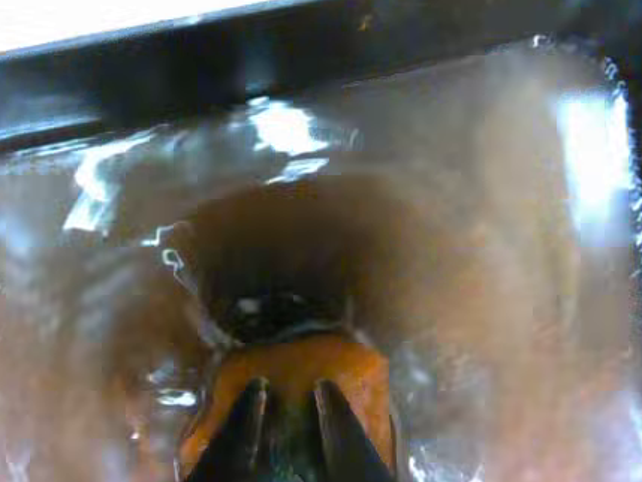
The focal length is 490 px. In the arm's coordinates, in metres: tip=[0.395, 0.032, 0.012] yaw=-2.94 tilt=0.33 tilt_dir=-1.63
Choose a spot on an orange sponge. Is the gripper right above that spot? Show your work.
Orange sponge: at (292, 394)
Spot straight below the gripper: (287, 405)
Offset right in the picture ≈ 0.000 m
Offset up in the picture ≈ 0.005 m
Picture right, in the arm's axes = (cos(yaw), sin(yaw)) = (cos(-2.94), sin(-2.94)) = (-0.980, -0.200)
Picture up, in the arm's axes = (-sin(yaw), cos(yaw)) = (0.200, -0.980)
Move = offset right * picture right + offset up * picture up = 0.000 * (-0.980, -0.200) + 0.005 * (0.200, -0.980) = (0.001, -0.005) m
Goal = tip + move = (0.395, 0.032) + (0.001, -0.005) = (0.396, 0.027) m
Length of the move = sqrt(0.001^2 + (-0.005)^2) = 0.005 m
Lined up (within 0.02 m)? 0.005 < 0.02, so yes
